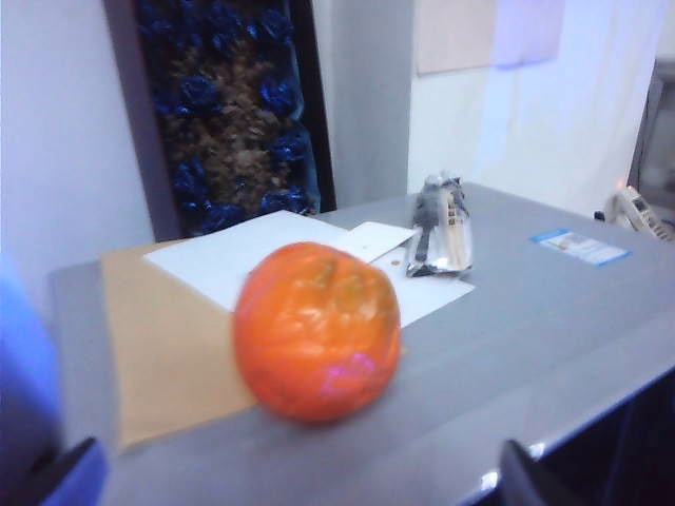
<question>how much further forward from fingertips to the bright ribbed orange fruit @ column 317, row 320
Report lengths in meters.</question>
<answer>Looks like 0.082m.</answer>
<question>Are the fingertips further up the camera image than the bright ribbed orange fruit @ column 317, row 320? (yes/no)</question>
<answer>No.</answer>
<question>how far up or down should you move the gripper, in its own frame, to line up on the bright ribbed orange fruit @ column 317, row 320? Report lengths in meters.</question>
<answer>Shift 0.031m down.</answer>
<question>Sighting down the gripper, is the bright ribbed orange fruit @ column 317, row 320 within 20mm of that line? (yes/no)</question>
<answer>No</answer>
